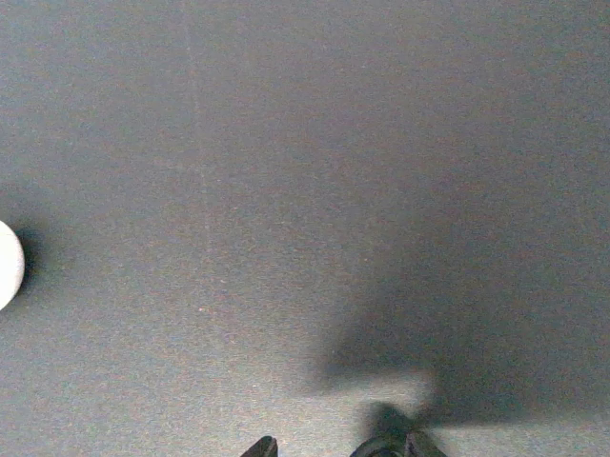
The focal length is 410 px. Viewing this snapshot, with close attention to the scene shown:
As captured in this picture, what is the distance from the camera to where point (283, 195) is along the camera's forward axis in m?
0.134

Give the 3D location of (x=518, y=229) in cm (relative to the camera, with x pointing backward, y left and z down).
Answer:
(-11.1, -6.0, 0.0)

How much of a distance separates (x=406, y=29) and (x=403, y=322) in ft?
0.295

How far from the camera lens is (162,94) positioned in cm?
15.2

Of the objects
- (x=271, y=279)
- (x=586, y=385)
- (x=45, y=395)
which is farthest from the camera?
(x=45, y=395)

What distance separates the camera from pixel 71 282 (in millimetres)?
158

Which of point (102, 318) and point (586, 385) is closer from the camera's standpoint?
point (586, 385)

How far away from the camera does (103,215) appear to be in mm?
156

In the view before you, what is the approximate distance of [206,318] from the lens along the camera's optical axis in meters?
0.140

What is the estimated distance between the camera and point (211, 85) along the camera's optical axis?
0.146 metres

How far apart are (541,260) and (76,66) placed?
179 millimetres

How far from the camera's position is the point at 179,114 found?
149 mm

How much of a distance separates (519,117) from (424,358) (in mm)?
74

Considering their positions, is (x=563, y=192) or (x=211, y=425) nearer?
(x=563, y=192)

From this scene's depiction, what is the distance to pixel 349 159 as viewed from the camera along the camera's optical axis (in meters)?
0.128

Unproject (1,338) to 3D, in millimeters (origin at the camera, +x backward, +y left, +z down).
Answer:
(-167, 118, 43)

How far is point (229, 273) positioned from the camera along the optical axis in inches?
5.44

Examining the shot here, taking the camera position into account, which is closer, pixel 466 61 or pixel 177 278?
pixel 466 61

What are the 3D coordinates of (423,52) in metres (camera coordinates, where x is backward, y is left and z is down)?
(-0.124, -0.036, -0.054)

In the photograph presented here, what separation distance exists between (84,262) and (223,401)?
74 millimetres

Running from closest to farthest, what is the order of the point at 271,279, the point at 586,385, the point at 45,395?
the point at 586,385
the point at 271,279
the point at 45,395

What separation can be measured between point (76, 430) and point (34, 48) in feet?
0.493

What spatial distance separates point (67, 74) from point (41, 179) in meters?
0.042
